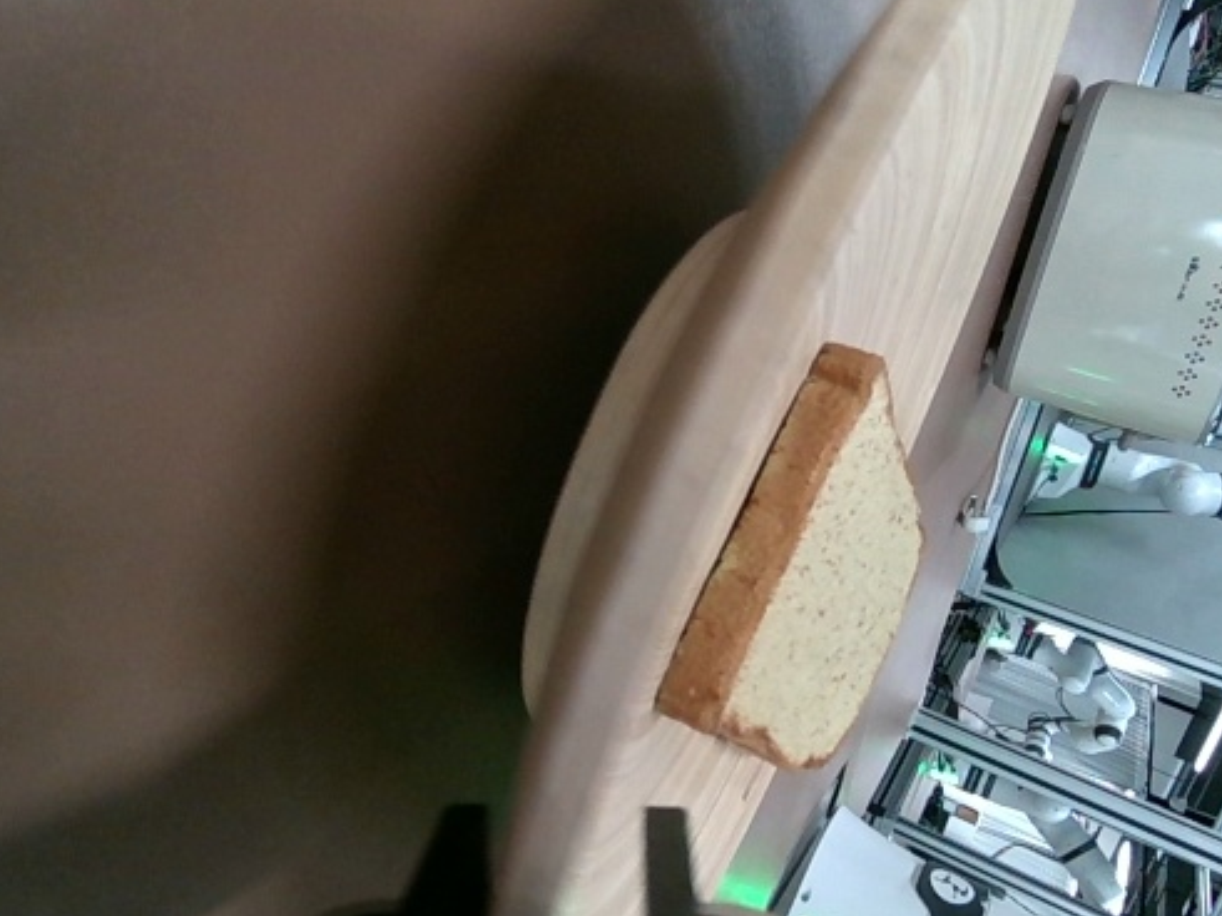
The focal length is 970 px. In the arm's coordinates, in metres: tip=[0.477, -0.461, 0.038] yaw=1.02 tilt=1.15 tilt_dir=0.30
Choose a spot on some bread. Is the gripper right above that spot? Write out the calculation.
Bread: pixel (820, 566)
Going straight down, the gripper lands at: (409, 774)
Error right in the picture ≈ 0.042 m
Error up in the picture ≈ 0.047 m
Picture right, in the arm's axes = (cos(yaw), sin(yaw)) = (cos(1.02), sin(1.02)) = (0.523, 0.852)
Picture up, in the arm's axes = (-sin(yaw), cos(yaw)) = (-0.852, 0.523)
Move = error right · picture right + error up · picture up = 0.042 · (0.523, 0.852) + 0.047 · (-0.852, 0.523) = (-0.018, 0.060) m
Goal = tip + move = (0.477, -0.461) + (-0.018, 0.060) = (0.459, -0.401) m
Length of the move = √((-0.018)² + 0.060²) = 0.063 m
Lined up (within 0.02 m)? 0.063 ≥ 0.02, so no
